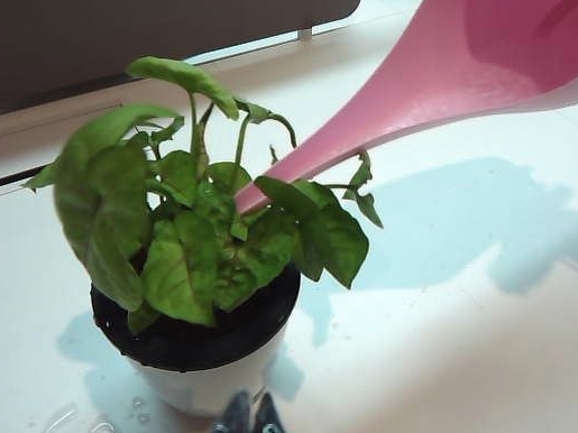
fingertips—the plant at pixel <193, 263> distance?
14.8 cm

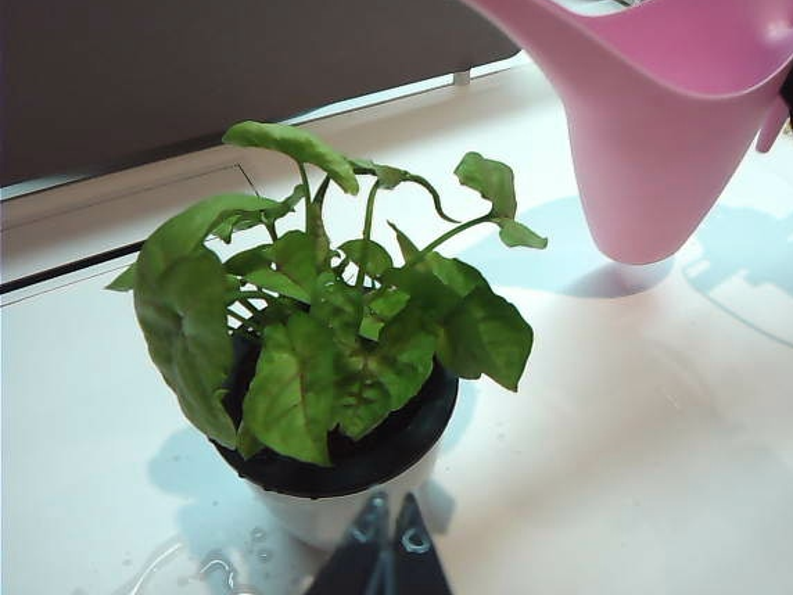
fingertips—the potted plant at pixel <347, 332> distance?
16.5 cm

